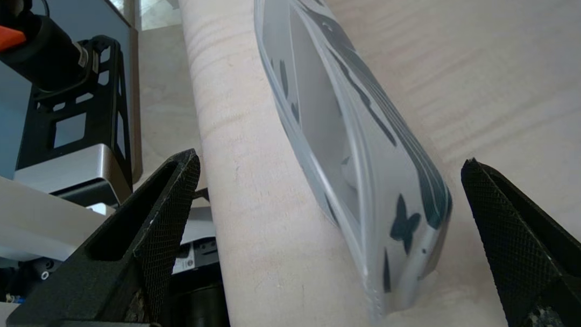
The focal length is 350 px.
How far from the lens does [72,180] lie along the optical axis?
17.66 inches

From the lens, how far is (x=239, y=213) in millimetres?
184

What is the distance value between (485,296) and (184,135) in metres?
1.255

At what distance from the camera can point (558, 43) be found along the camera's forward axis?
0.171 meters

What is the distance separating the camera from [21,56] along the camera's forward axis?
469mm

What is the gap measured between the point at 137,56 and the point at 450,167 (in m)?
1.715

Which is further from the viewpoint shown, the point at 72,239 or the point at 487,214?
the point at 72,239

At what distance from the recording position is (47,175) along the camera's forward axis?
46.3 cm

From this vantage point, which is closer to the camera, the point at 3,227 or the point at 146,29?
the point at 3,227

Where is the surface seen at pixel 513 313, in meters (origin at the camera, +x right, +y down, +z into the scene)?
(0.058, 0.039, 0.085)

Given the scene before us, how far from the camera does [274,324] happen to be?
0.505 feet

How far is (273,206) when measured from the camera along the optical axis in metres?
0.180

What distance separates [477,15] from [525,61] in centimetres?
4.1

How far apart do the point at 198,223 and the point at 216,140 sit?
2.048ft

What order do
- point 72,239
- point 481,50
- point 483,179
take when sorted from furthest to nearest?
point 72,239 > point 481,50 > point 483,179

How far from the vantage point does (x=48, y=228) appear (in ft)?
1.102

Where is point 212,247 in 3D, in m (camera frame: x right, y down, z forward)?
(-0.180, 0.193, 0.796)

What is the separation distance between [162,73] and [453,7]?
146.7 cm

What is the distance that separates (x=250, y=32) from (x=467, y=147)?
0.160 metres

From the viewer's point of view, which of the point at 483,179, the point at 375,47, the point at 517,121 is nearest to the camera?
the point at 483,179

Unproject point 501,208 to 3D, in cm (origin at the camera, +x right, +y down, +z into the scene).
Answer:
(5.8, 1.2, 9.2)

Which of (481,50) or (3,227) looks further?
(3,227)

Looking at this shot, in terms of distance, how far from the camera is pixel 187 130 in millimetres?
1297
